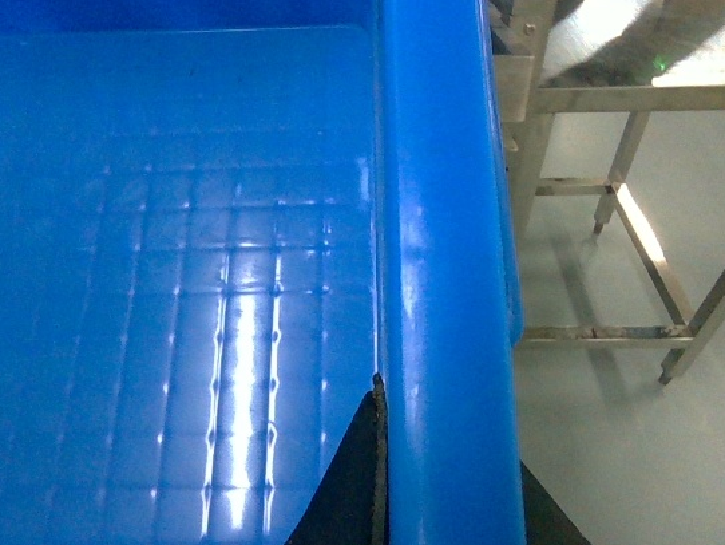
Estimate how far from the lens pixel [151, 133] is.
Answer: Its depth is about 0.270 meters.
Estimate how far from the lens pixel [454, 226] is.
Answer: Its depth is about 0.075 meters.
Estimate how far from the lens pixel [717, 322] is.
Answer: Its depth is about 1.123 meters.
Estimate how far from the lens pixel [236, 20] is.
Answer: Its depth is about 0.288 meters.
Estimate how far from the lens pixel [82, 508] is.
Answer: Its depth is about 0.209 meters.
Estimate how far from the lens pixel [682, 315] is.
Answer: Its depth is about 1.194 meters.
